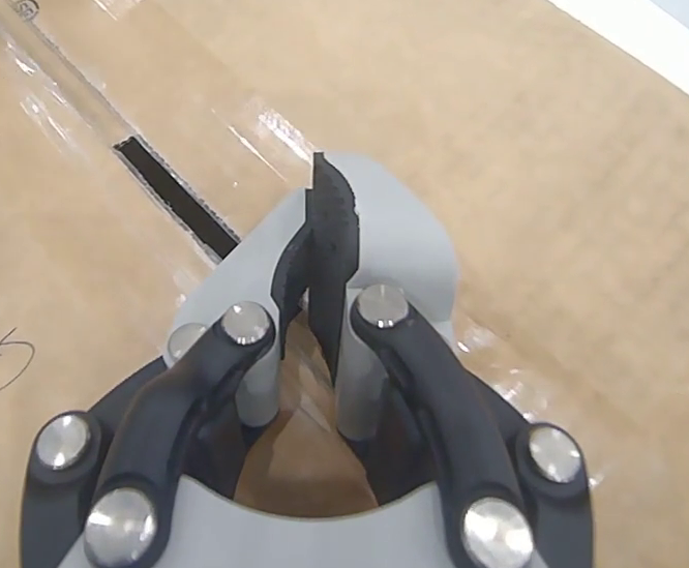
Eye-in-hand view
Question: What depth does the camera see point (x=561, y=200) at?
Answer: around 12.6cm

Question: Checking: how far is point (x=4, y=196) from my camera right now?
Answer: around 12.4cm

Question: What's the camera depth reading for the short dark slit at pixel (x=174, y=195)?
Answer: around 12.7cm

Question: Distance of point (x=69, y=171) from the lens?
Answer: around 12.7cm

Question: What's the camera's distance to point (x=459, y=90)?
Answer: around 13.2cm

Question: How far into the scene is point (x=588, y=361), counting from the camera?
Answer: around 12.0cm

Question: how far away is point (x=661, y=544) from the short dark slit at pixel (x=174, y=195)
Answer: around 13.7cm

